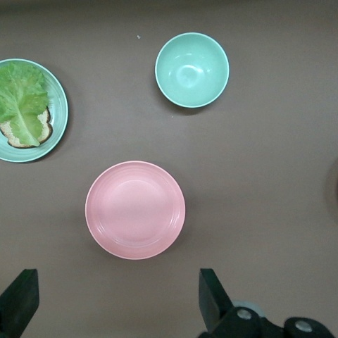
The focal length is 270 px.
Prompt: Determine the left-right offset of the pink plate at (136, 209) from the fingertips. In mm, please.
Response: 9 to the right

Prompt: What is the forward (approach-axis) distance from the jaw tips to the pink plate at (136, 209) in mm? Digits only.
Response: 393

